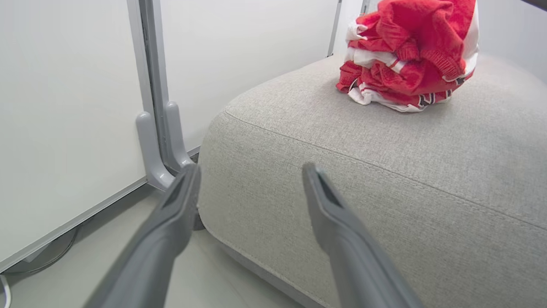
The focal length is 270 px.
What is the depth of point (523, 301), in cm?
22.4
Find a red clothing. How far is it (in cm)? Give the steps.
Position in the image: (410, 43)
Edges: (347, 29), (478, 54)
Size in the image = sqrt((478 - 347)**2 + (54 - 29)**2) = 133 px
Physical size ~ 15.8 cm
Distance = focal length * physical size / size in the image = 270 * 15.8 / 133 = 32.1 cm
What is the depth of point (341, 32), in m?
1.378
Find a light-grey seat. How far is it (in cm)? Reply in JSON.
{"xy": [403, 192], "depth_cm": 27.1}
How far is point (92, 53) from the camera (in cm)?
46.9
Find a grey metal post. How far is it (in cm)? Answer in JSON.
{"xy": [154, 99], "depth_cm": 62.8}
